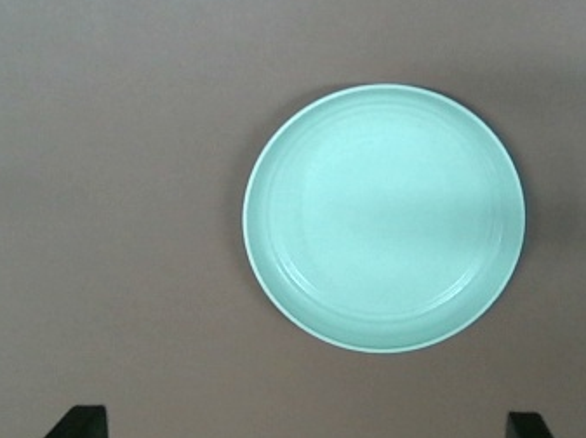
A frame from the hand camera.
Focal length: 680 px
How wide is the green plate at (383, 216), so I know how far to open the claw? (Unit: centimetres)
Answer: 19.9 cm
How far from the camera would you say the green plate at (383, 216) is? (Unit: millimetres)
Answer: 502 mm
